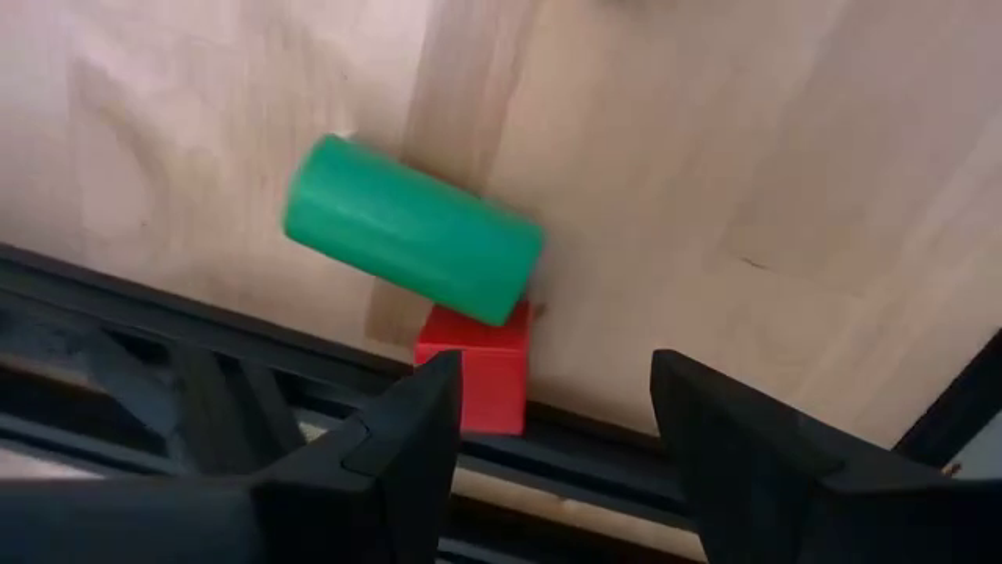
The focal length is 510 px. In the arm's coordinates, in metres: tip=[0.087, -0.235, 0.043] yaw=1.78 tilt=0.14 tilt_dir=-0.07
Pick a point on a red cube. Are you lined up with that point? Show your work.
Red cube: at (475, 372)
Spot straight below the gripper: (545, 275)
Offset right in the picture ≈ -0.019 m
Offset up in the picture ≈ -0.015 m
Picture right, in the arm's axes = (cos(yaw), sin(yaw)) = (cos(1.78), sin(1.78)) = (-0.208, 0.978)
Picture up, in the arm's axes = (-sin(yaw), cos(yaw)) = (-0.978, -0.208)
Move = offset right * picture right + offset up * picture up = -0.019 * (-0.208, 0.978) + (-0.015) * (-0.978, -0.208) = (0.019, -0.015) m
Target = tip + move = (0.087, -0.235) + (0.019, -0.015) = (0.106, -0.250) m
Length of the move = sqrt(0.019^2 + (-0.015)^2) = 0.024 m
Lined up (within 0.02 m)? 0.024 >= 0.02, so no
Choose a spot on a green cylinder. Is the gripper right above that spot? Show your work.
Green cylinder: at (410, 249)
Spot straight below the gripper: (545, 275)
Offset right in the picture ≈ -0.033 m
Offset up in the picture ≈ 0.019 m
Picture right, in the arm's axes = (cos(yaw), sin(yaw)) = (cos(1.78), sin(1.78)) = (-0.208, 0.978)
Picture up, in the arm's axes = (-sin(yaw), cos(yaw)) = (-0.978, -0.208)
Move = offset right * picture right + offset up * picture up = -0.033 * (-0.208, 0.978) + 0.019 * (-0.978, -0.208) = (-0.012, -0.036) m
Target = tip + move = (0.087, -0.235) + (-0.012, -0.036) = (0.075, -0.271) m
Length of the move = sqrt((-0.012)^2 + (-0.036)^2) = 0.038 m
Lined up (within 0.02 m)? 0.038 >= 0.02, so no
